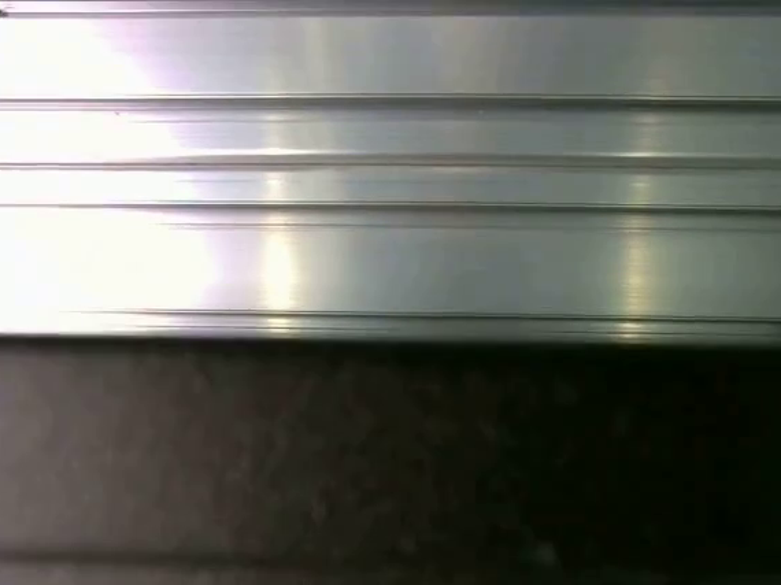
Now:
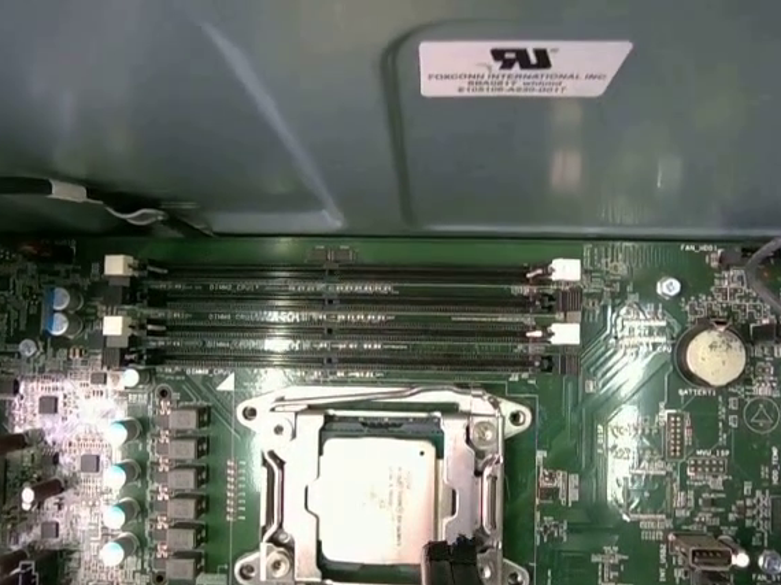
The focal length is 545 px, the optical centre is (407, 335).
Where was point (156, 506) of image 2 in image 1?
out of view
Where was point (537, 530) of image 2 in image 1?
out of view
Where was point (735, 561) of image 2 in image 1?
out of view
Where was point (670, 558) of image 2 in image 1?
out of view
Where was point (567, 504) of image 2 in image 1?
out of view
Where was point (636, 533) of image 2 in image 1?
out of view
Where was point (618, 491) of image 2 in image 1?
out of view
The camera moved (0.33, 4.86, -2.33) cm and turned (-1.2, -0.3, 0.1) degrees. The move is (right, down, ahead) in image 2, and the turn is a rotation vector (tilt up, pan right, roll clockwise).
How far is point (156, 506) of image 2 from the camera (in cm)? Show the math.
In image 1: out of view, so can't triangulate
Depth by eye: about 19.3 cm
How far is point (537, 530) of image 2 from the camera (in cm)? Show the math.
In image 1: out of view, so can't triangulate
Depth by eye: about 18.9 cm
